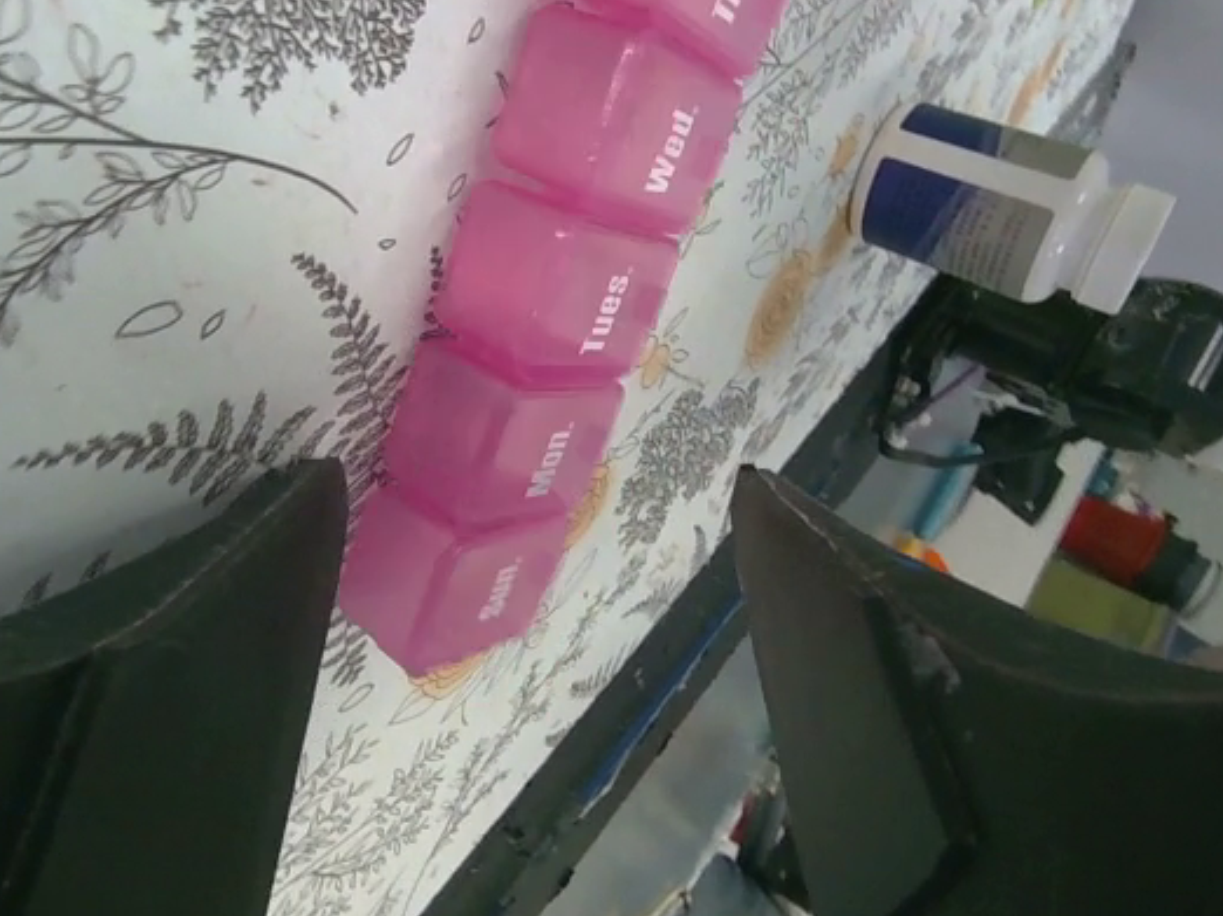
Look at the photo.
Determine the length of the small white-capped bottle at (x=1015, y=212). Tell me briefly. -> The span of the small white-capped bottle at (x=1015, y=212) along its longest direction is 8.7cm.
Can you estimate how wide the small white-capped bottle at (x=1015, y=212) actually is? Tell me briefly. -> In reality, the small white-capped bottle at (x=1015, y=212) is 4.9cm wide.
